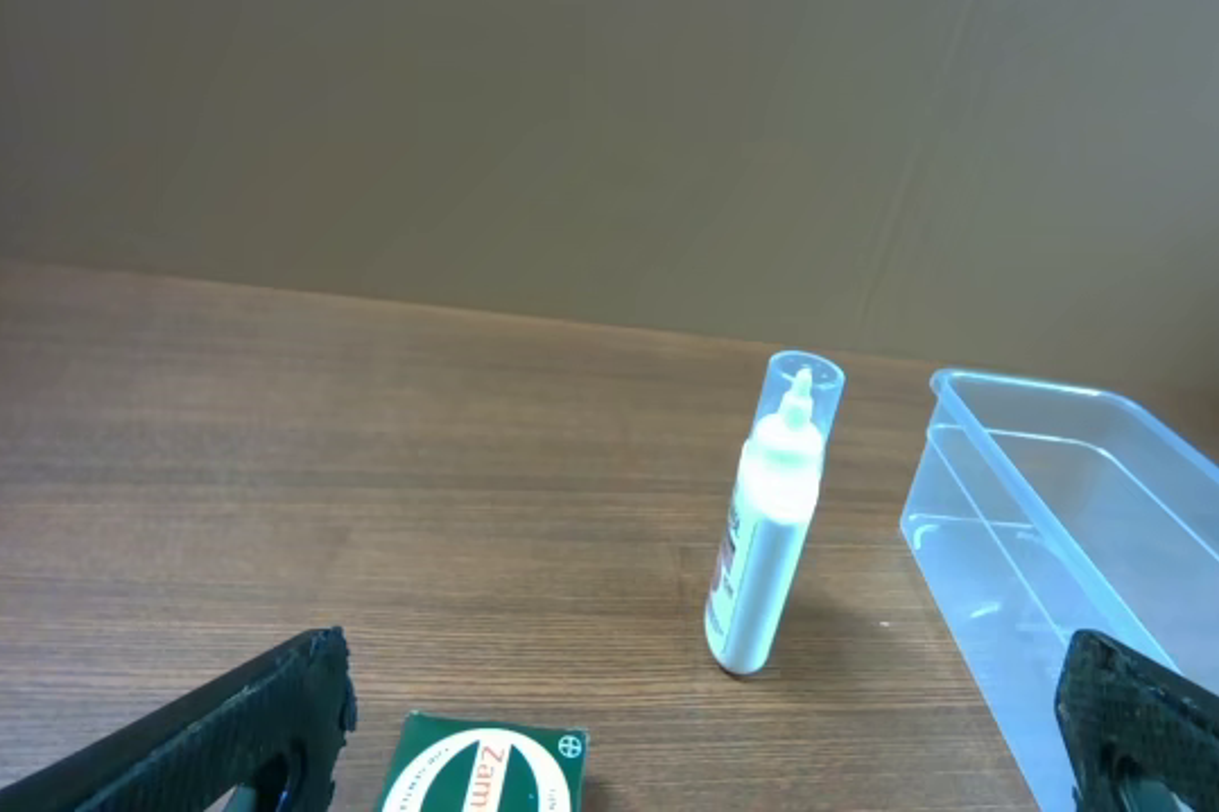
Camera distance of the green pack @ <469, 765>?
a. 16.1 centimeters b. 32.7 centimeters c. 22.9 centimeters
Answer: c
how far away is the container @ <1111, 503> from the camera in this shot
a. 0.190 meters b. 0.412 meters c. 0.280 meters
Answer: b
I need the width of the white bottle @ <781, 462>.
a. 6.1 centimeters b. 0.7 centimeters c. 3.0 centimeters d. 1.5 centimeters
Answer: c
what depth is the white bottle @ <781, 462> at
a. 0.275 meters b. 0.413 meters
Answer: a
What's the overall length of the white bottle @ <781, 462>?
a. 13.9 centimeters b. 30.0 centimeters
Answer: a
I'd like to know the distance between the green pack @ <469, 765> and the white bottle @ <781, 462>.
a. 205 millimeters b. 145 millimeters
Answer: b
